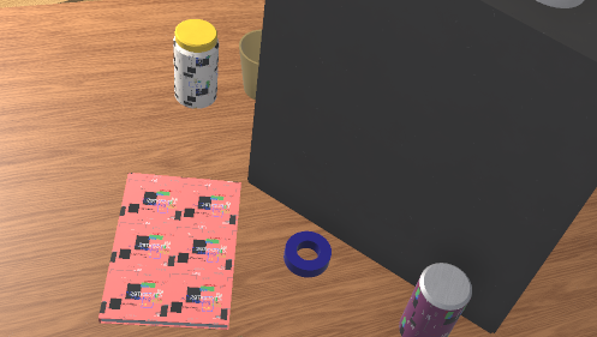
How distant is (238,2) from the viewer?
1.354 m

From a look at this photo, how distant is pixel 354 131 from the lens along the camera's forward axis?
0.892 metres

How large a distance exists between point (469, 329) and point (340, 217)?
23.2 cm

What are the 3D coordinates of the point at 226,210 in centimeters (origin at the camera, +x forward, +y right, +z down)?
(104.7, -9.9, 5.9)

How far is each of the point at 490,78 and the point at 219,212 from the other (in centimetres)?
46.2

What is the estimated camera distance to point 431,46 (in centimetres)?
74.4

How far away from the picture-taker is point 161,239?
1.005 metres

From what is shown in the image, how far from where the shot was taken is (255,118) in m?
0.993

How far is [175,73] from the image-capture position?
3.732 ft

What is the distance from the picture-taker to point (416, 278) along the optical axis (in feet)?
3.292

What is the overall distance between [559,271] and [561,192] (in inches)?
13.57

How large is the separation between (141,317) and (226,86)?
1.421 feet

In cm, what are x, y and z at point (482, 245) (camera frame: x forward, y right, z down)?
(88.2, 22.3, 9.3)

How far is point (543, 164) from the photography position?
0.750 m

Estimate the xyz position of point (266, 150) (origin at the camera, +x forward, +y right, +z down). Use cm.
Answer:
(102.4, -4.4, -2.4)

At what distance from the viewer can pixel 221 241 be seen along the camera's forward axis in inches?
39.88
